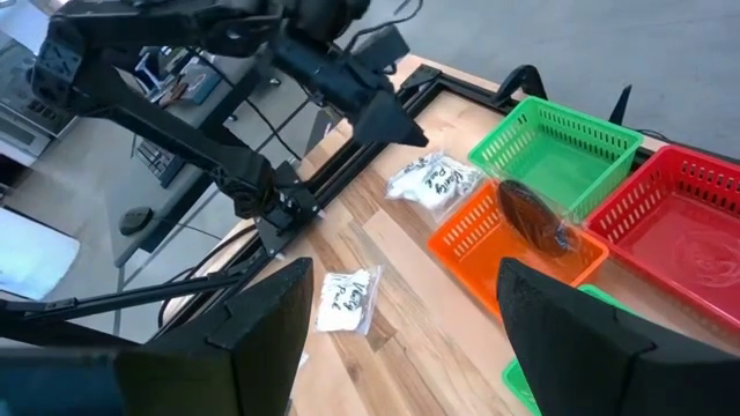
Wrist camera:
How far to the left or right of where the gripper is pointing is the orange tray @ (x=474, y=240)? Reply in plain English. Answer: To line the gripper up with the orange tray @ (x=474, y=240), it needs to move 117 mm right.
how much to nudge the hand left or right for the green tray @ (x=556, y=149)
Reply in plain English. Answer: Measured sideways from the fingers, the position of the green tray @ (x=556, y=149) is 224 mm right.
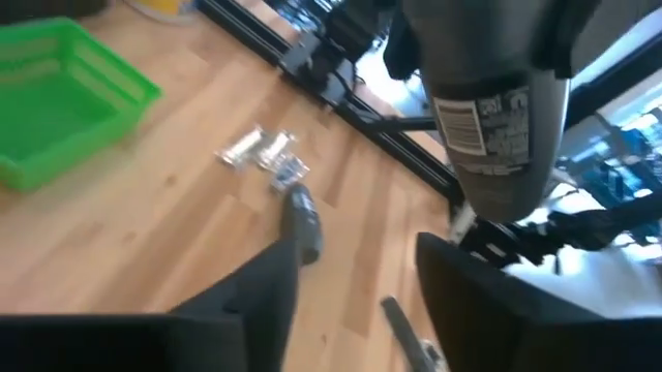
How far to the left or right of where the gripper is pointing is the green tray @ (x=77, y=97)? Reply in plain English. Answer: To line the gripper up with the green tray, it needs to move 274 mm left.
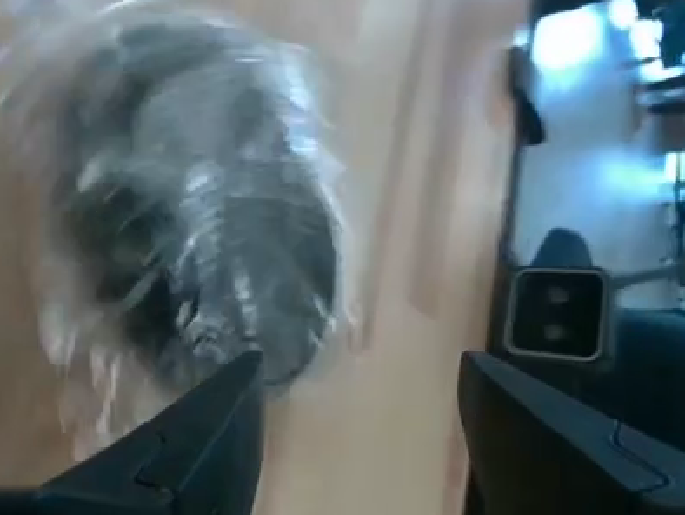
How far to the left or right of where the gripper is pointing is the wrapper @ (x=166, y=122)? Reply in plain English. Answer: To line the gripper up with the wrapper, it needs to move 47 mm left.
